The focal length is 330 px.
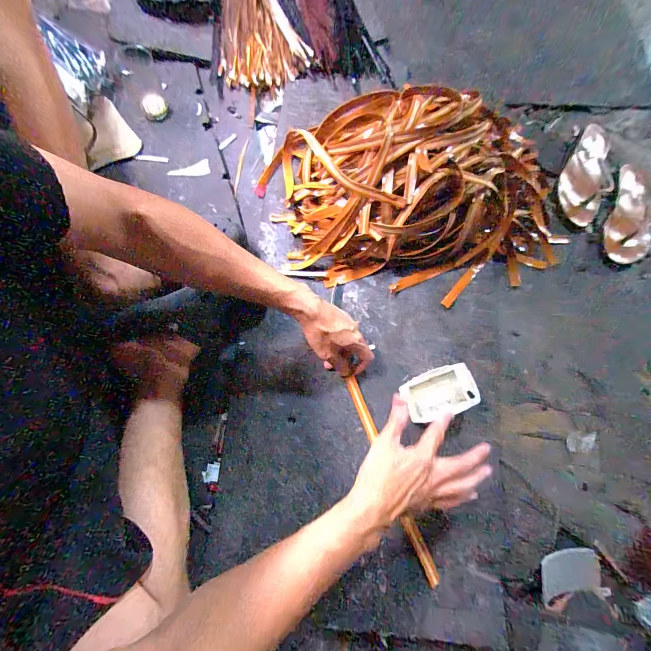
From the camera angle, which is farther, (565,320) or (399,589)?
(565,320)

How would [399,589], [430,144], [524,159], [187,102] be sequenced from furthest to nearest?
[187,102]
[524,159]
[430,144]
[399,589]

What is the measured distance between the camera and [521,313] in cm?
59.1

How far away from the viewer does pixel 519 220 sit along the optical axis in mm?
605

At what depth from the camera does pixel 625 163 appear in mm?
692

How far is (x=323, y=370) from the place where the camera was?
52.8 centimetres

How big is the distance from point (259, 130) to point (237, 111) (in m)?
0.058

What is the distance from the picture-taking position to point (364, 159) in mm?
518

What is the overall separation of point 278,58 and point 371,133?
0.379 m

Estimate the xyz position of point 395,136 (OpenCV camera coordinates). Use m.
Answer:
(0.108, -0.289, 0.500)

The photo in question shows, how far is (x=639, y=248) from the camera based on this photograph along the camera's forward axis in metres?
0.646

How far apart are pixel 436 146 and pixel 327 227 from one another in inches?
8.07

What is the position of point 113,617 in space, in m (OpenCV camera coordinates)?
(-0.227, 0.312, 0.349)

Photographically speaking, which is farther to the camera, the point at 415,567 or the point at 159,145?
the point at 159,145

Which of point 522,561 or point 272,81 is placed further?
point 272,81

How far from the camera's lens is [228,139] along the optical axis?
2.192 feet

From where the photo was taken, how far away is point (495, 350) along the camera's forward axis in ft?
1.796

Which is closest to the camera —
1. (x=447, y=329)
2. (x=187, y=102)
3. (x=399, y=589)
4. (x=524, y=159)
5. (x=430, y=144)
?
(x=399, y=589)

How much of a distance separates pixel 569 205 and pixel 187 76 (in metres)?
0.846

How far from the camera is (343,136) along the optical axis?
57.0 cm

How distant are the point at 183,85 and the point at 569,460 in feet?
3.376

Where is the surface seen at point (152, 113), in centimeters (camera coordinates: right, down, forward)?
(-34.5, -42.2, 65.1)

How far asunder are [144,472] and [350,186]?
0.506 metres
